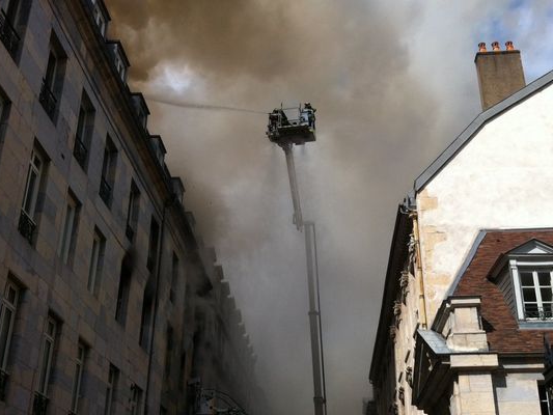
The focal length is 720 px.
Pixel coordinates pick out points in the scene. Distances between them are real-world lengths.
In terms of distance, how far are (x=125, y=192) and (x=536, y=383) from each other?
1169 centimetres

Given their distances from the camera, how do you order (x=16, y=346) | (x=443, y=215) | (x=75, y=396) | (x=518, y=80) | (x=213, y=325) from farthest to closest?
(x=213, y=325) → (x=518, y=80) → (x=443, y=215) → (x=75, y=396) → (x=16, y=346)

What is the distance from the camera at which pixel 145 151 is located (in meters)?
21.8

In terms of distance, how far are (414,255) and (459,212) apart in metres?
1.78

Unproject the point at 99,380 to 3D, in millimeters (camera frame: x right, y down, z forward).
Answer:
(-4153, 4044, 16726)

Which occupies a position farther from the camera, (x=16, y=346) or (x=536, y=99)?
(x=536, y=99)

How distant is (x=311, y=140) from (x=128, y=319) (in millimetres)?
12551

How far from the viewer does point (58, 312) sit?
14.5m

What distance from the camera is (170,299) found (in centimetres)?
2455

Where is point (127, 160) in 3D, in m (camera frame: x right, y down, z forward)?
(-4.28, -1.35, 20.47)

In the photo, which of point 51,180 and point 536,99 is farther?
point 536,99

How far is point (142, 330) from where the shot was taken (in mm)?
21525

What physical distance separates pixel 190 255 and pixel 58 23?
1355 cm

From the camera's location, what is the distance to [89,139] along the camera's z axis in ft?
57.1

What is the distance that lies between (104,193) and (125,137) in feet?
7.90

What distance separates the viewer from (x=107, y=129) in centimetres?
1886

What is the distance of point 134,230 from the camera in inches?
818

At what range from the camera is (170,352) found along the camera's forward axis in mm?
24562

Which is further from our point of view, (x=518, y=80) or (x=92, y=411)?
(x=518, y=80)

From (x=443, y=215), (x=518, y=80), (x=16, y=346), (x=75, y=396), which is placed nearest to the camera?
(x=16, y=346)

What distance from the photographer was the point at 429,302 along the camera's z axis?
18.5m

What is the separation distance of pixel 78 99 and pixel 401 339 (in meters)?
15.2

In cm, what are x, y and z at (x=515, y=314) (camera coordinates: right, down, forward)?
(523, 235, 1578)
